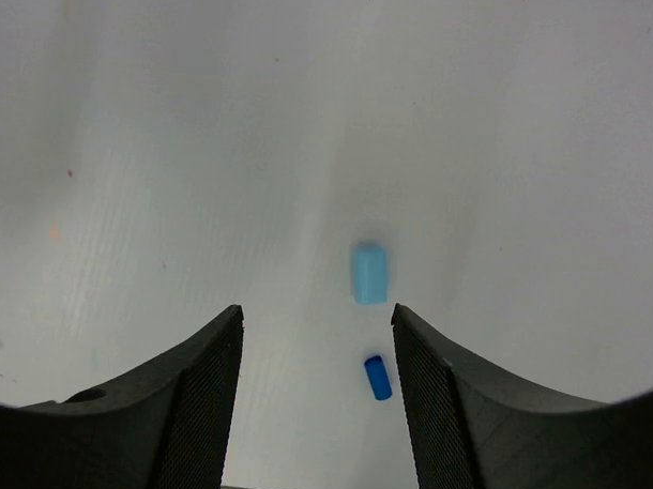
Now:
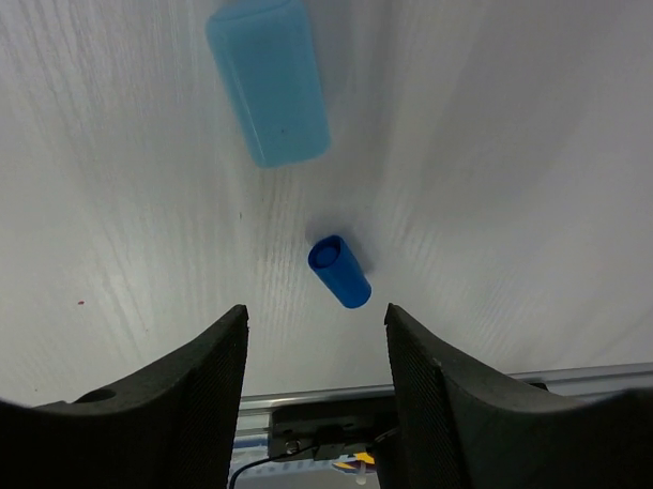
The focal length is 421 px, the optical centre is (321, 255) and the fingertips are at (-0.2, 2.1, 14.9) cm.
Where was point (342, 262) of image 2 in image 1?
[381, 367]
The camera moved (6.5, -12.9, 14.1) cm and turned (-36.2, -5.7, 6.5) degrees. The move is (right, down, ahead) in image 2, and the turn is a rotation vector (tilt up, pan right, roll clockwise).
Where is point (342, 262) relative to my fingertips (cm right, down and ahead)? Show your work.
Same point in image 1: (381, 367)
Lens distortion: small
Corrected for the turn = (381, 367) rotated by (36.2, 5.7, -6.5) degrees = (426, 80)
Disparity in y = 80 - 262 = -182 px
Pixels from centre = 80 - 255 = -175 px
Depth = (focal length · move down - pixels from centre · move ahead) / disparity = (421 · (-12.9) - (-175) · 14.1) / (-182) = (-5430.9 - (-2467.5)) / (-182) = -2963.4 / (-182) = 16.3 cm
Right of the camera = (x - centre x) · depth / focal length = (342 - 321) · 16.3 / 421 = 0.8 cm
Down from the camera = (y - centre y) · depth / focal length = (262 - 255) · 16.3 / 421 = 0.3 cm
Offset = (right, down, depth) - fingertips = (0.8, 0.3, 16.3) - (-0.2, 2.1, 14.9) = (1.0, -1.8, 1.4) cm
If I closed now, would that point be between the fingertips? no
